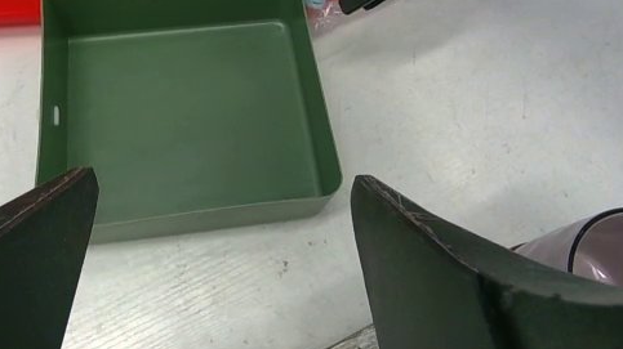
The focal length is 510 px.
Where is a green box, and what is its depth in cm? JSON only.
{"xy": [182, 88], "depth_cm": 41.9}
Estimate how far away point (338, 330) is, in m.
0.35
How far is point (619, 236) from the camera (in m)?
0.29
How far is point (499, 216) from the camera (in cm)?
38.2
